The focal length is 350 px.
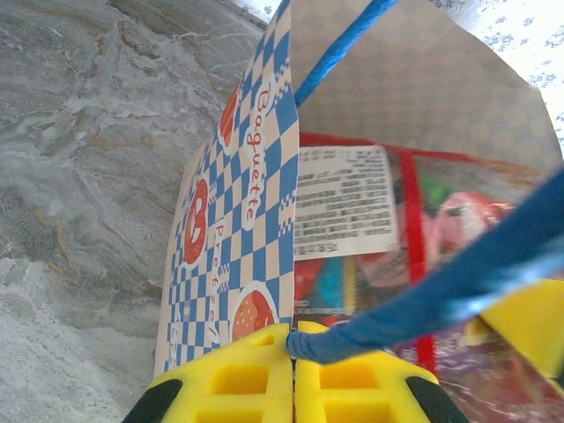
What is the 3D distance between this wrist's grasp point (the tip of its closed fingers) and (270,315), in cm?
1.7

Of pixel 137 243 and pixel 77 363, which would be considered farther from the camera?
pixel 137 243

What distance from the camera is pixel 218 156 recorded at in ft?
0.61

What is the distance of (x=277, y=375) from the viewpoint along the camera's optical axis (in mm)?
64

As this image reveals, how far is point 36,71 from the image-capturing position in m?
0.33

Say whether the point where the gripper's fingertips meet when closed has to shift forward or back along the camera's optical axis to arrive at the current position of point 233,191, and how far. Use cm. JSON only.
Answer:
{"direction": "forward", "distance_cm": 6.2}

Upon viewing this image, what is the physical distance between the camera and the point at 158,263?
0.34 meters

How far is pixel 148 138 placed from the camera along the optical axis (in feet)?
1.20

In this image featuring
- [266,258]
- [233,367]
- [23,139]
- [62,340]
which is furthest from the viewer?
[23,139]

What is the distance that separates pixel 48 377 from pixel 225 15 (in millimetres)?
455

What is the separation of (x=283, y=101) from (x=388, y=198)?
97mm

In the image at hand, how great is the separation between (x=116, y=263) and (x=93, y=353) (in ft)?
0.26

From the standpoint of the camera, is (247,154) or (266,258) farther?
(247,154)

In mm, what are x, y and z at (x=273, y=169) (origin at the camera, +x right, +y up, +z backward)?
(-4, 14, -118)

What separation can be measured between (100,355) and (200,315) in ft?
0.58

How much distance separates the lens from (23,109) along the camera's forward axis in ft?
1.03

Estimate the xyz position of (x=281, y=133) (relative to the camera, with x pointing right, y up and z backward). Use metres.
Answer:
(-0.002, 0.026, -0.115)

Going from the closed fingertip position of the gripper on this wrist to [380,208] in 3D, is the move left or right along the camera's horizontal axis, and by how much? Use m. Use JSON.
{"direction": "right", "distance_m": 0.049}

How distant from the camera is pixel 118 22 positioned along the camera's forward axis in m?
0.38

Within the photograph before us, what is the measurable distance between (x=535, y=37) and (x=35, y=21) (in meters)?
0.61

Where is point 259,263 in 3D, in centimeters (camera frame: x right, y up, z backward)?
(-0.9, -1.8, -12.1)

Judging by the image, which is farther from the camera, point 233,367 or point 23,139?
point 23,139

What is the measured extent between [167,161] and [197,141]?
0.04 m

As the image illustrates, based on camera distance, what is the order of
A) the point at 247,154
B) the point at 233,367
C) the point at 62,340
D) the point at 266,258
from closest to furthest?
the point at 233,367 < the point at 266,258 < the point at 247,154 < the point at 62,340

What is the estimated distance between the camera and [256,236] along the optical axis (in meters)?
0.13

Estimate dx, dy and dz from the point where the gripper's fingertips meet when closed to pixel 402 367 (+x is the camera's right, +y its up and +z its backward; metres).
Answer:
(0.021, 0.005, 0.028)

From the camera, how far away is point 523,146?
228 mm
